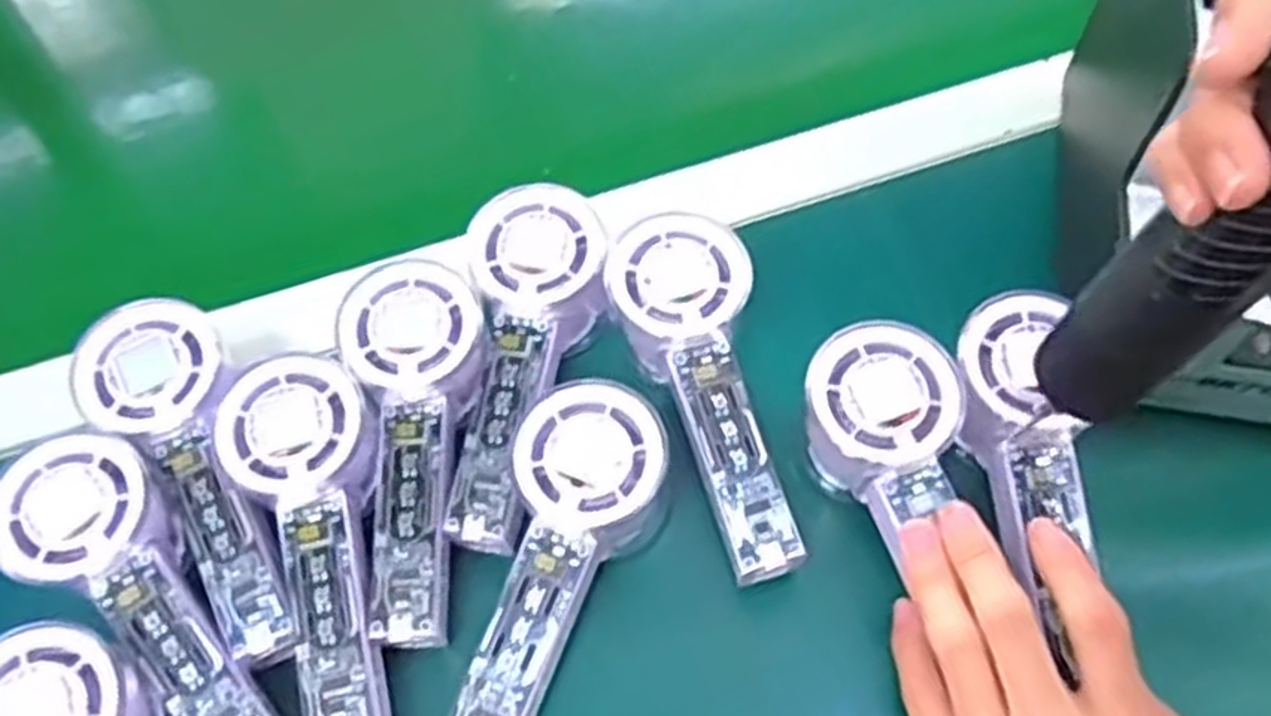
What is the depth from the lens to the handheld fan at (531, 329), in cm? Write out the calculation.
Edges: (538, 182), (508, 556)
Actual span across the view ≈ 15.4 cm
Apparent span = √((538 - 508)² + (556 - 182)²) = 375 px
Focal length ≈ 1020 px
Depth = focal length × actual span / apparent span = 1020 × 15.4 / 375 = 41.9 cm
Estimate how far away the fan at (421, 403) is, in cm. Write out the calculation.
Edges: (399, 260), (445, 646)
Actual span across the view ≈ 15.2 cm
Apparent span = √((445 - 399)² + (646 - 260)²) = 389 px
Depth = focal length × actual span / apparent span = 1020 × 15.2 / 389 = 39.9 cm
